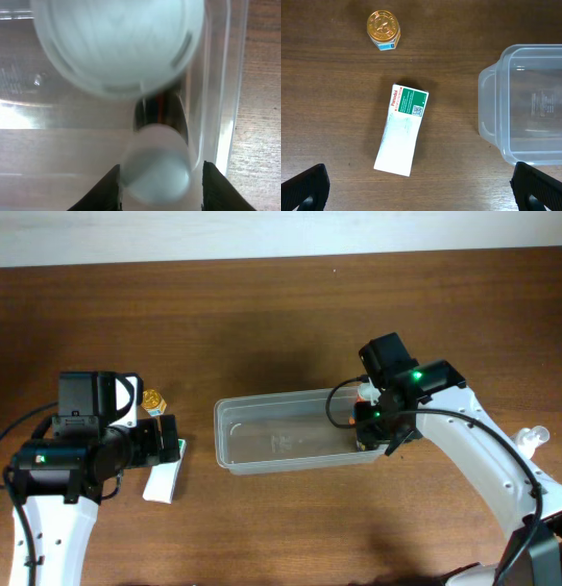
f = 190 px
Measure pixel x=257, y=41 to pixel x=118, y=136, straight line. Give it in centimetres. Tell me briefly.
Straight line: 16.5 cm.

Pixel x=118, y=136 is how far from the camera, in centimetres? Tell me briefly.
The camera is 21.1 cm from pixel x=118, y=136.

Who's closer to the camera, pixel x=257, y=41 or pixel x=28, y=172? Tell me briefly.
That's pixel x=257, y=41.

